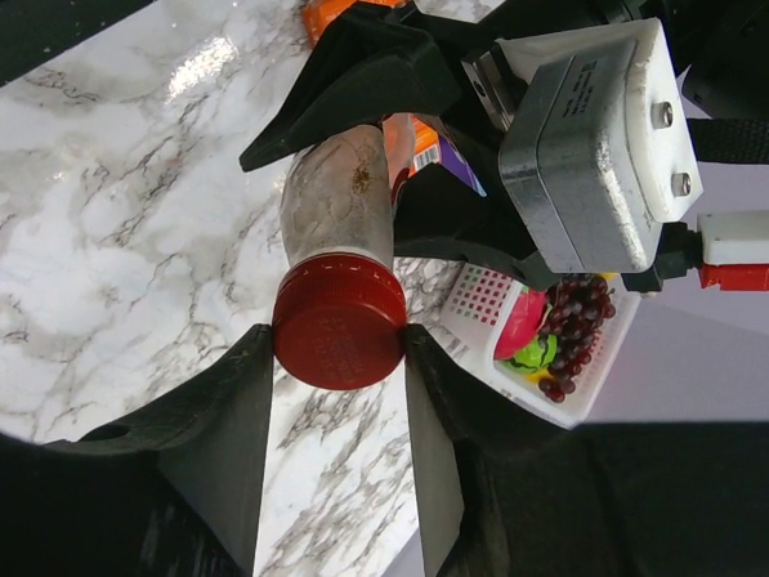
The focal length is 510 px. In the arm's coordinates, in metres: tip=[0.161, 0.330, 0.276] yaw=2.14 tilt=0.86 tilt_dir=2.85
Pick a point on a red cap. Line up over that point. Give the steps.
Red cap: pixel (338, 322)
Spot straight below the gripper: (339, 337)
Error right in the picture ≈ -0.006 m
Error up in the picture ≈ 0.010 m
Picture right, in the arm's axes = (cos(yaw), sin(yaw)) = (cos(2.14), sin(2.14)) = (-0.539, 0.842)
Picture up, in the arm's axes = (-sin(yaw), cos(yaw)) = (-0.842, -0.539)
Move = error right × picture right + error up × picture up = -0.006 × (-0.539, 0.842) + 0.010 × (-0.842, -0.539) = (-0.005, -0.010) m
Goal = tip + move = (0.161, 0.330) + (-0.005, -0.010) = (0.156, 0.320) m
Length of the move = √((-0.005)² + (-0.010)²) = 0.011 m
Already lined up (within 0.02 m)? 0.011 < 0.02, so yes
